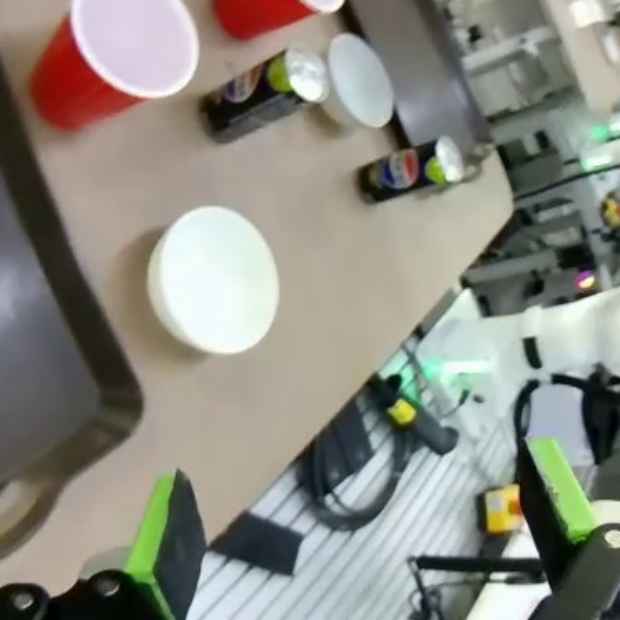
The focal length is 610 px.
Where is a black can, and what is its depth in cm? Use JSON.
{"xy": [288, 82], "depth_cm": 46.6}
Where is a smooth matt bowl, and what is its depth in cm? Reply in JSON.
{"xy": [214, 274], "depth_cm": 45.2}
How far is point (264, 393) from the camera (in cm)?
52.2
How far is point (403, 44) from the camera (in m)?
0.88
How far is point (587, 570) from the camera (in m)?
0.08
